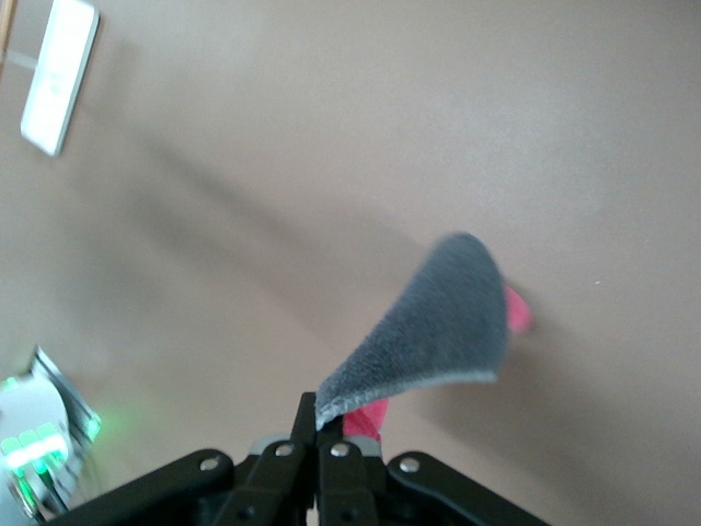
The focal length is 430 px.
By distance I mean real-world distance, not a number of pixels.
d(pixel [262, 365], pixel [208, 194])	23.9 centimeters
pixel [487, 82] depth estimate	42.0 centimeters
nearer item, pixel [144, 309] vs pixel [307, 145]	pixel [307, 145]
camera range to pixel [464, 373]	16.6 centimeters
